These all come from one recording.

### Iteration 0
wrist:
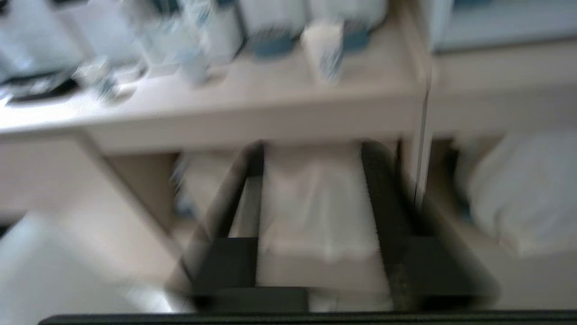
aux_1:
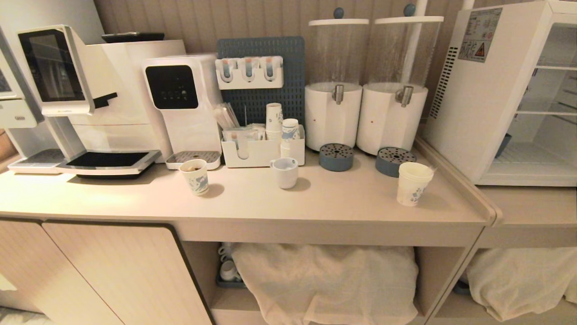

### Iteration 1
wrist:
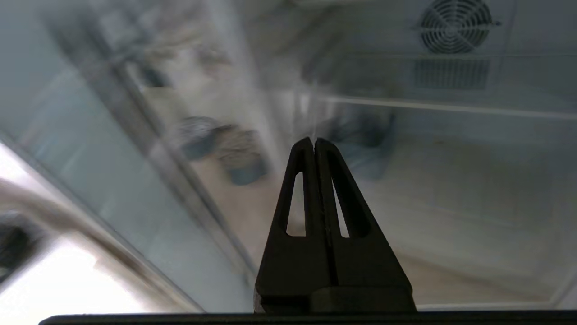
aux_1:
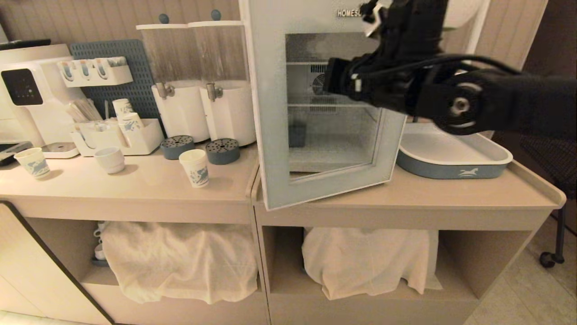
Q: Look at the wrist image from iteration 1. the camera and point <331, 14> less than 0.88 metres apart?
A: Yes.
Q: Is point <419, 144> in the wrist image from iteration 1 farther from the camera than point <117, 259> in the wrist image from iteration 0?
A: No.
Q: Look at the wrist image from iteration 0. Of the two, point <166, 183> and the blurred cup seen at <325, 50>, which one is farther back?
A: point <166, 183>
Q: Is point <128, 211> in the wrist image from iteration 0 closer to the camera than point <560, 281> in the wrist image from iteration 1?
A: No.
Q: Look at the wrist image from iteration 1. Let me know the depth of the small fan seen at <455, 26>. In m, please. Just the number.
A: 0.365
